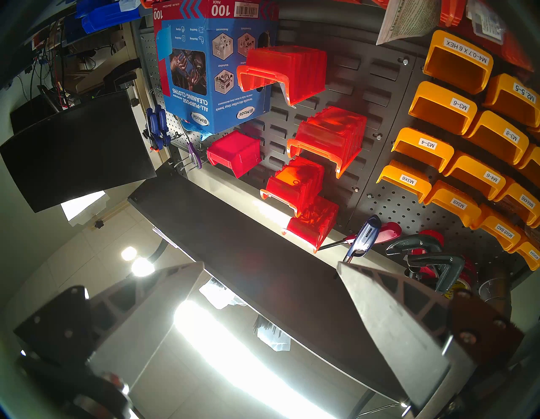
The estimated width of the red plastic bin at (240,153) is 6 inches.
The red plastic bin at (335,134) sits 13 inches from the camera.
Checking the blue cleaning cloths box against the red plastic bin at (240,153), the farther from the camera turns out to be the red plastic bin.
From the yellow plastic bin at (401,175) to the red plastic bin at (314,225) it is 9 inches.
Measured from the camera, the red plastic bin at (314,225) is 21 inches away.
